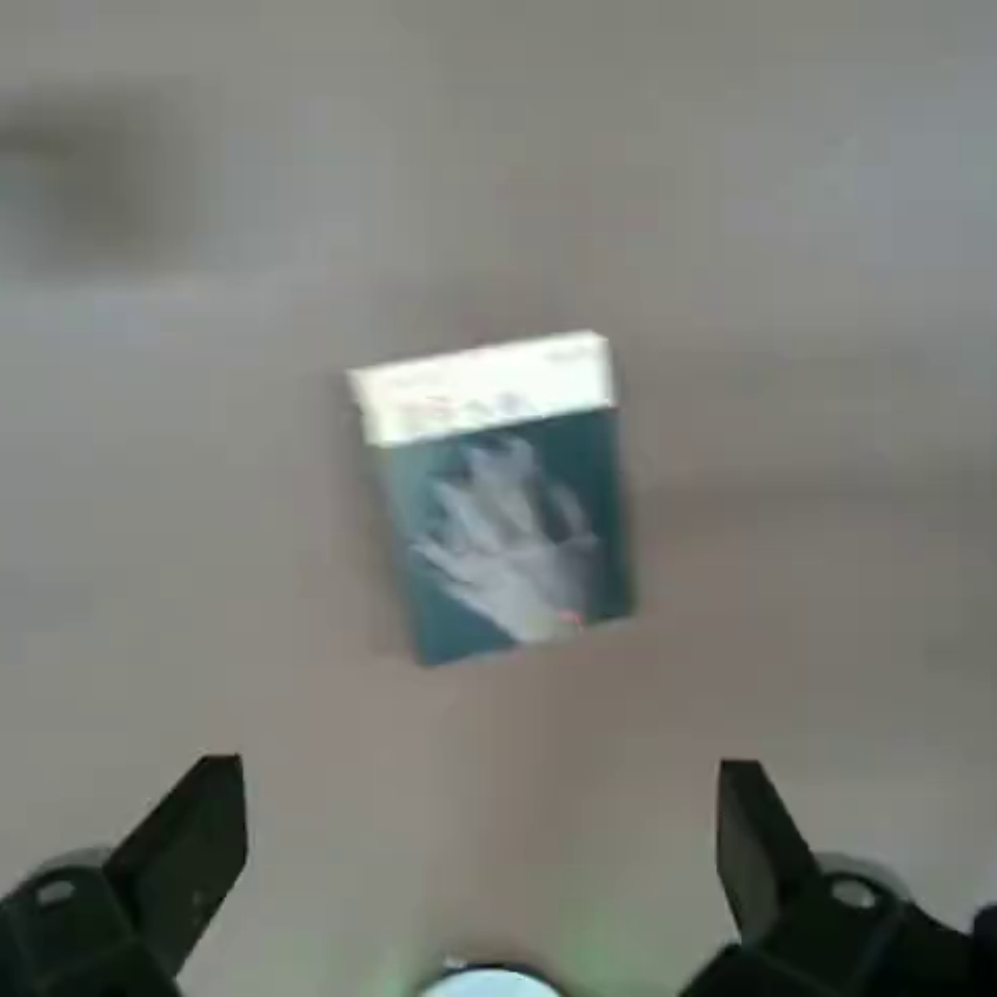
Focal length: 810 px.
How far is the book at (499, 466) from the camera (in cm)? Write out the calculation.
Real span ≈ 21.1 cm
Edge pixels: (476, 350), (535, 643)
Apparent span = √((535 − 476)² + (643 − 350)²) = 299 px
Depth = focal length × real span ÷ apparent span = 810 × 21.1 ÷ 299 = 57.2 cm
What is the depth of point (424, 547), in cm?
54.7
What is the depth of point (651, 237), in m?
0.543
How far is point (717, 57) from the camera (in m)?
0.516
